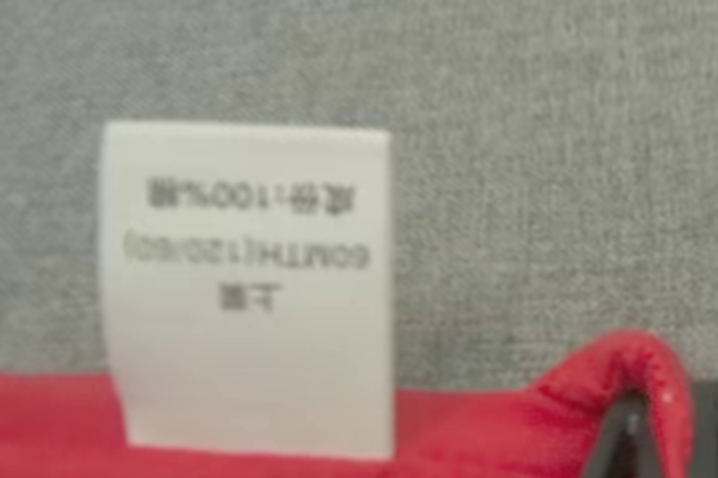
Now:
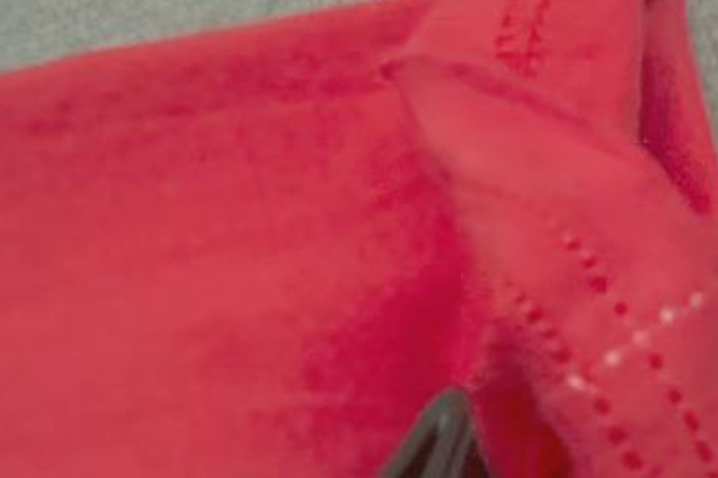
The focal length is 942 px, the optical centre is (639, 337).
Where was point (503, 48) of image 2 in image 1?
moved
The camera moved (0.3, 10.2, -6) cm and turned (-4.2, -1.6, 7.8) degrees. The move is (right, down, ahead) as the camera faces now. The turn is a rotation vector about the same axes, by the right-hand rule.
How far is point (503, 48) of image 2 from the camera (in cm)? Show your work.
In image 1: it moved, so can't triangulate
Estimated depth ~ 10.2 cm
